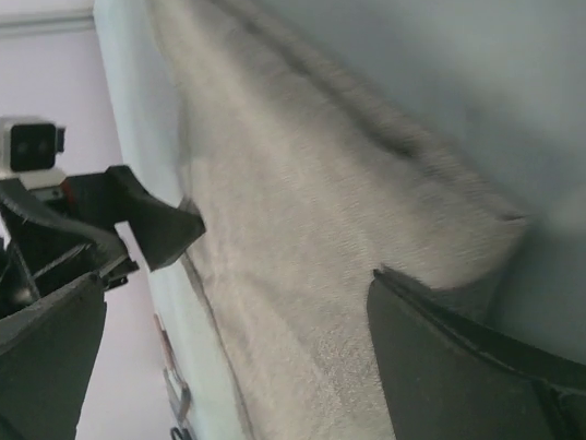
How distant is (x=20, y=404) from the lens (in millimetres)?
84

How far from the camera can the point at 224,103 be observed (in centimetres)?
25.2

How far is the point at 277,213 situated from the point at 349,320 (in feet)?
0.215

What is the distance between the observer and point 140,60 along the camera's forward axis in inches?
18.68

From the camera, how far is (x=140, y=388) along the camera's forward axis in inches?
39.05

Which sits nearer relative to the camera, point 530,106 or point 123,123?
point 530,106

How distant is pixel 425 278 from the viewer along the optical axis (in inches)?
5.22

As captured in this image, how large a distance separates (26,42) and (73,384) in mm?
889

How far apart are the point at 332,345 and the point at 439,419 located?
0.097 metres

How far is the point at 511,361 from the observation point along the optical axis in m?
0.083

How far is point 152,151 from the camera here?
0.526m

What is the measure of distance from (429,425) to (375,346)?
3.9 centimetres

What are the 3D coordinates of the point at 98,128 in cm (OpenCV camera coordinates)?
(-37.8, -17.8, 88.0)

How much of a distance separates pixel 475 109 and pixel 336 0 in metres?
0.064

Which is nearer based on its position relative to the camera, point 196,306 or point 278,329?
point 278,329

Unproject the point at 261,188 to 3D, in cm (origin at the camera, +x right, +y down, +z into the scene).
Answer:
(-1.6, -1.6, 23.2)

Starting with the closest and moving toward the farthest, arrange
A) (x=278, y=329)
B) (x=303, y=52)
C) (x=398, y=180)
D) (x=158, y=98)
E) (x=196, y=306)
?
(x=398, y=180)
(x=303, y=52)
(x=278, y=329)
(x=158, y=98)
(x=196, y=306)

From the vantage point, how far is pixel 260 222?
0.803 feet

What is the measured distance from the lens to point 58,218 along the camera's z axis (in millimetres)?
304

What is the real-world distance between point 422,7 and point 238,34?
0.382ft

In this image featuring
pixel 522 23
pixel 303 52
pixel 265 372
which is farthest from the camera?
pixel 265 372

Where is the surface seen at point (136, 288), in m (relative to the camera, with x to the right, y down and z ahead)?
(-0.328, 0.144, 0.955)

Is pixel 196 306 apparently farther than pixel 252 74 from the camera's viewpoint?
Yes
